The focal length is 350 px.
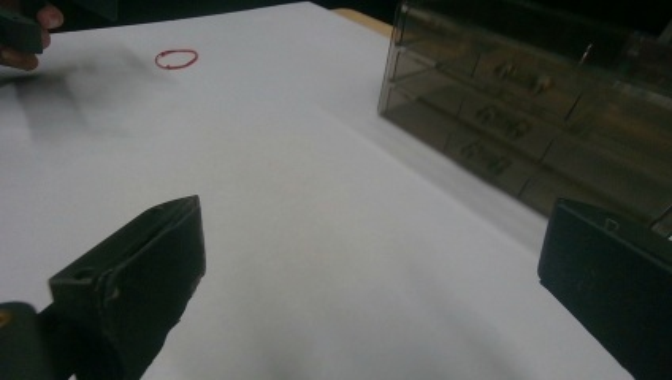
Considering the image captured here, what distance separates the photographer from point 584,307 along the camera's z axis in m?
0.076

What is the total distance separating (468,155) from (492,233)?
0.241 ft

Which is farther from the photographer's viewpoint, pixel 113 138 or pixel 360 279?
pixel 113 138

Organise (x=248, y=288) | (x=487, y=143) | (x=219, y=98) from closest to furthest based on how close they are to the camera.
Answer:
1. (x=248, y=288)
2. (x=487, y=143)
3. (x=219, y=98)

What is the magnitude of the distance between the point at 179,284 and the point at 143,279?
0.50 inches

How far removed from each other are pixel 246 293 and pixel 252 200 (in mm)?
75

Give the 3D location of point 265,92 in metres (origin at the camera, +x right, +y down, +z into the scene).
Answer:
(-0.073, -0.104, 0.364)

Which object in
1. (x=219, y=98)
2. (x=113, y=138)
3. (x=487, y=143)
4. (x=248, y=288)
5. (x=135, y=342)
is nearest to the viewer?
(x=135, y=342)

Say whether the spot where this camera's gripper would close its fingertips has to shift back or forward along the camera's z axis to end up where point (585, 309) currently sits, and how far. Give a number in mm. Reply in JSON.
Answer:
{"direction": "back", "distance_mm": 36}

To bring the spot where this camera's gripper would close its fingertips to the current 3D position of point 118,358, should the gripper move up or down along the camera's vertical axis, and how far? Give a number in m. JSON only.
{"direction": "down", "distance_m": 0.021}

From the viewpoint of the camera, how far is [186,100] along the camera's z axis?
0.342 metres

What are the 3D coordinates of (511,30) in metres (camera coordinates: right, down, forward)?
(0.173, -0.157, 0.335)

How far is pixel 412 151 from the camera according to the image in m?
0.304

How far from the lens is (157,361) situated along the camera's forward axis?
16.5 cm

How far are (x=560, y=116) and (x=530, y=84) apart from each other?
28mm

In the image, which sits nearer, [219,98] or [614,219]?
[614,219]

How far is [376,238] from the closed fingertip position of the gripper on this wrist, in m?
0.121

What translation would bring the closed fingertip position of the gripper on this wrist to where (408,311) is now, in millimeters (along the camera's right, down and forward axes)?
(32, 59, 81)

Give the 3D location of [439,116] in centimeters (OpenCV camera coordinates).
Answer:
(8.9, -6.3, 29.1)

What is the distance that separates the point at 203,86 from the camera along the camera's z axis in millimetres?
365

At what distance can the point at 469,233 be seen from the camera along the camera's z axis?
23.8 cm

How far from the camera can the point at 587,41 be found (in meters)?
0.296

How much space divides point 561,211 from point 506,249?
0.165 meters

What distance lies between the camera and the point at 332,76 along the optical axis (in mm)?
402

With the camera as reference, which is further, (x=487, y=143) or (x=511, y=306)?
(x=487, y=143)

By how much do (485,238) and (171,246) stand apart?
0.215m

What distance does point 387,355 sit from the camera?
0.573ft
